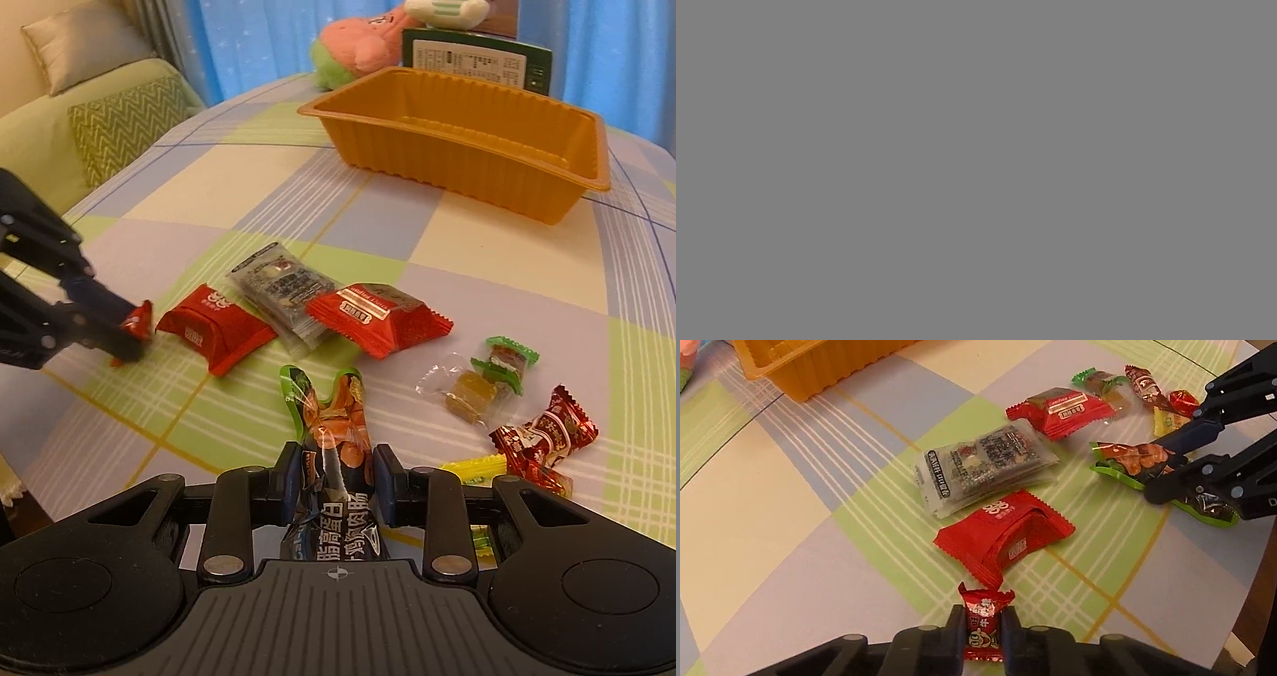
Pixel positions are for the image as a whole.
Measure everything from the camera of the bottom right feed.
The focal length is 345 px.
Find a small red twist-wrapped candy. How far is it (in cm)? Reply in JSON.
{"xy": [984, 625], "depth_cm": 14.5}
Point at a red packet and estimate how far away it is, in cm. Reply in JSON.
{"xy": [1004, 533], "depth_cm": 17.5}
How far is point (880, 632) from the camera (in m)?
0.18
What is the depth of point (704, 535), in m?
0.21
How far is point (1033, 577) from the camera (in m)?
0.19
